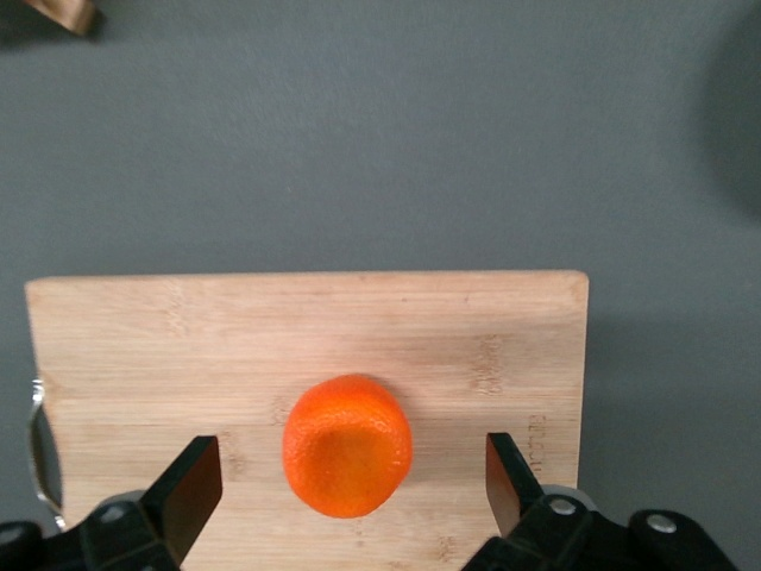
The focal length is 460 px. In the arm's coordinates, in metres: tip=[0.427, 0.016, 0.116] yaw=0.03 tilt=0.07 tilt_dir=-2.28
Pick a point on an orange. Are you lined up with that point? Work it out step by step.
Orange: pixel (347, 437)
Where the gripper would land: (370, 390)
Error right in the image ≈ -0.011 m
Error up in the image ≈ -0.019 m
Image right, in the arm's axes = (cos(yaw), sin(yaw)) = (cos(0.03), sin(0.03)) = (1.000, 0.030)
Image up, in the arm's axes = (-sin(yaw), cos(yaw)) = (-0.030, 1.000)
Move = error right * image right + error up * image up = -0.011 * (1.000, 0.030) + (-0.019) * (-0.030, 1.000) = (-0.010, -0.019) m
New position = tip + move = (0.427, 0.016) + (-0.010, -0.019) = (0.417, -0.003) m
Length of the move = sqrt((-0.010)^2 + (-0.019)^2) = 0.021 m
Lined up (within 0.02 m)? 0.021 >= 0.02, so no
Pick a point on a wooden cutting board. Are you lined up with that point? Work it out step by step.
Wooden cutting board: pixel (151, 362)
Where the gripper would land: (370, 390)
Error right in the image ≈ -0.137 m
Error up in the image ≈ 0.005 m
Image right, in the arm's axes = (cos(yaw), sin(yaw)) = (cos(0.03), sin(0.03)) = (1.000, 0.030)
Image up, in the arm's axes = (-sin(yaw), cos(yaw)) = (-0.030, 1.000)
Move = error right * image right + error up * image up = -0.137 * (1.000, 0.030) + 0.005 * (-0.030, 1.000) = (-0.137, 0.001) m
New position = tip + move = (0.427, 0.016) + (-0.137, 0.001) = (0.290, 0.017) m
Length of the move = sqrt((-0.137)^2 + 0.001^2) = 0.137 m
Lined up (within 0.02 m)? 0.137 >= 0.02, so no
